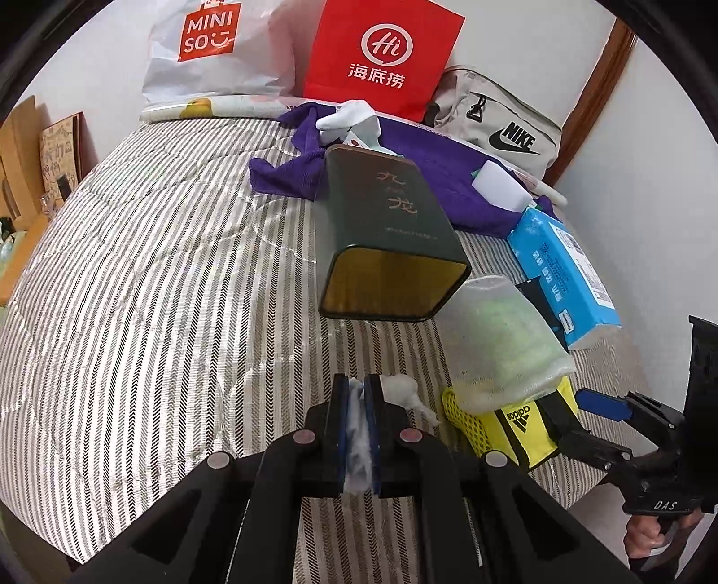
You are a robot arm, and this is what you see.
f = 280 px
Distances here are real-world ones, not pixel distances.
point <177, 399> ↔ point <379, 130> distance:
37.3 cm
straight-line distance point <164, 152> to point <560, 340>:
48.8 cm
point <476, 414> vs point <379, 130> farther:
point <379, 130>
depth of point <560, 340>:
21.3 cm
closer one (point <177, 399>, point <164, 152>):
point <177, 399>
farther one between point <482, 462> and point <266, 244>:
point <266, 244>
